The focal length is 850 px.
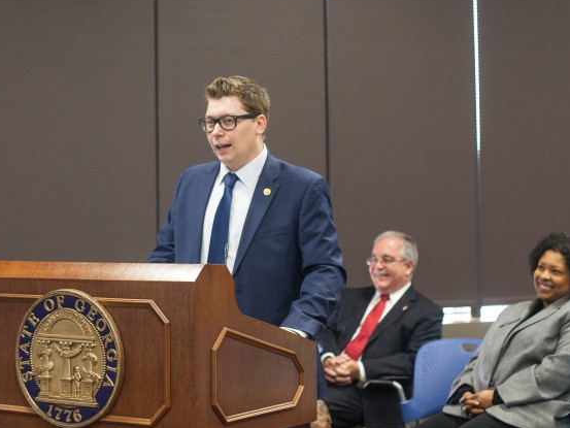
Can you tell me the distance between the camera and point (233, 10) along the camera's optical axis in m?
4.77

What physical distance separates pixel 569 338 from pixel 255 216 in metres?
1.81

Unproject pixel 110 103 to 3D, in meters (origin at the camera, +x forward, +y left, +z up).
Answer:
(4.52, 0.92, 0.58)

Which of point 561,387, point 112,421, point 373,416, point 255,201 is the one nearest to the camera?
point 112,421

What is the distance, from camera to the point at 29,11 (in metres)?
4.36

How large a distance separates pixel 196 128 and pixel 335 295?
2423 millimetres

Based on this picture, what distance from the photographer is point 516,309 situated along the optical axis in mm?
3970

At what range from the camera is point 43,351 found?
1.97m

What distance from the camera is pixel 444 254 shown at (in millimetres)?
5205

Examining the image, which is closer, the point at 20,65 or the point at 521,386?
the point at 521,386

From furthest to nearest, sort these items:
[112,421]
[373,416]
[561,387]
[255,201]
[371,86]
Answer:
[371,86] → [373,416] → [561,387] → [255,201] → [112,421]

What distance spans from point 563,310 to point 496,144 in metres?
1.86

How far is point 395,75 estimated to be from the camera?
5.13 metres

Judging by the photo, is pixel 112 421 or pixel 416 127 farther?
pixel 416 127

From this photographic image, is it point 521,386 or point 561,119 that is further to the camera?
point 561,119

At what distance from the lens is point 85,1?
446cm

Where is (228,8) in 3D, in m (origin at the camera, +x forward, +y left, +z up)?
(4.76, 0.31, 1.14)

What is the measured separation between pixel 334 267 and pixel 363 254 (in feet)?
8.25

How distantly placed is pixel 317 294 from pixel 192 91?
2520 mm

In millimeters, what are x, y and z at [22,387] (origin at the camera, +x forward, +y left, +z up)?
(1996, 609, -402)

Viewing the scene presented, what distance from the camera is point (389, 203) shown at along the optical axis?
16.7ft

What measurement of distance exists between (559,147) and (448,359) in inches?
78.1

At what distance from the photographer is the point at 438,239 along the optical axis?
519 cm
